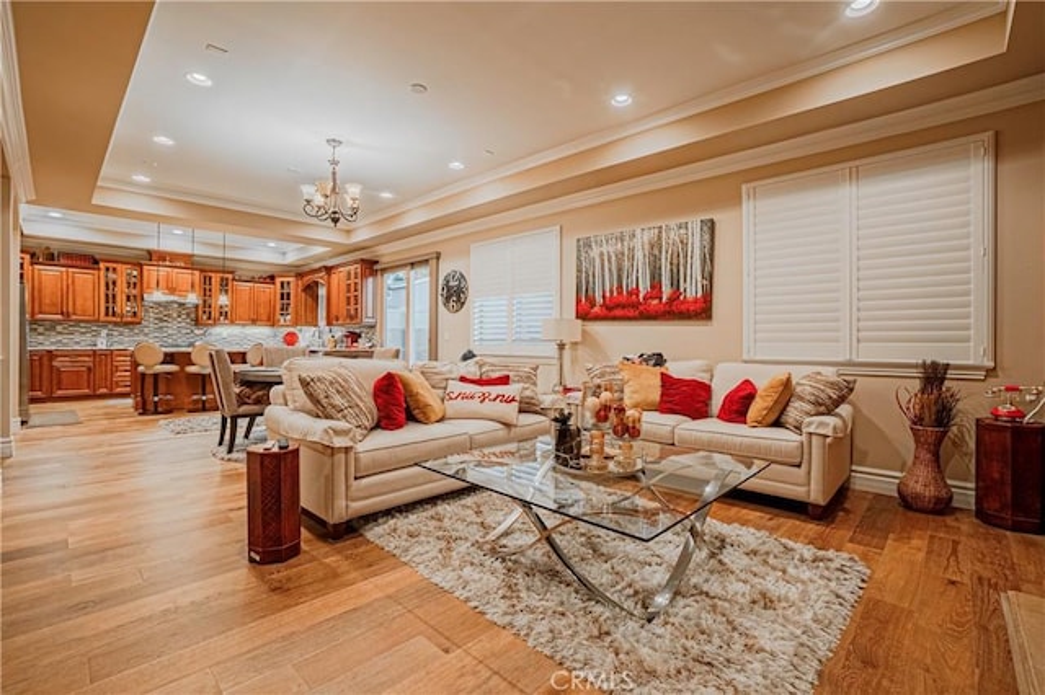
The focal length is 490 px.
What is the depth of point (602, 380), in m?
4.469
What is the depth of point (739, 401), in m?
3.615
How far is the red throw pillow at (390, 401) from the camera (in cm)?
325.4
